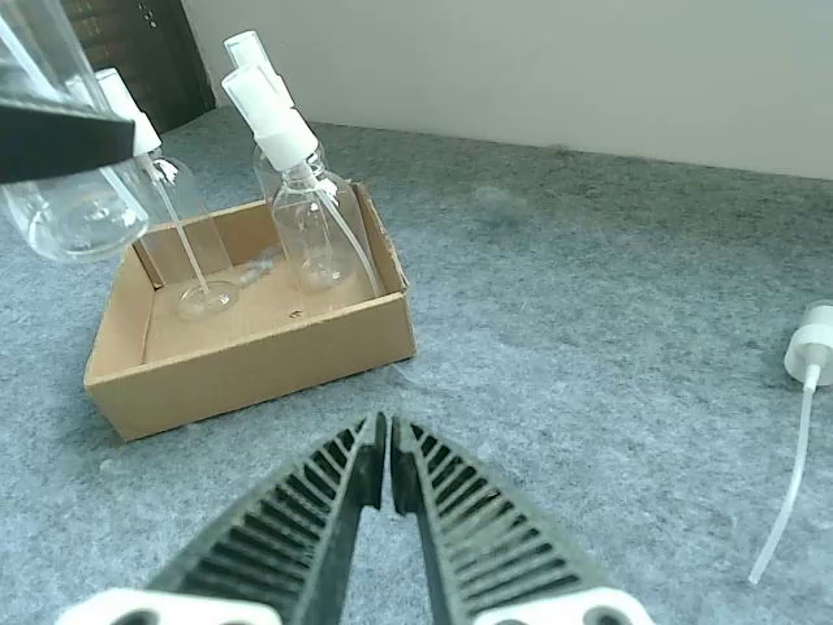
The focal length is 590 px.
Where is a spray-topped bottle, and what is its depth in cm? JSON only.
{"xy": [201, 267], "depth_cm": 37.3}
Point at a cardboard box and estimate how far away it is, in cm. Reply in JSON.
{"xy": [163, 371], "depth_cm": 27.1}
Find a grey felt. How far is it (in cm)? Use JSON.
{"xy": [608, 302], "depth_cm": 32.3}
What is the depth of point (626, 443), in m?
0.25
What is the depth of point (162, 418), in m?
0.29
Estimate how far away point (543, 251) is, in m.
0.37
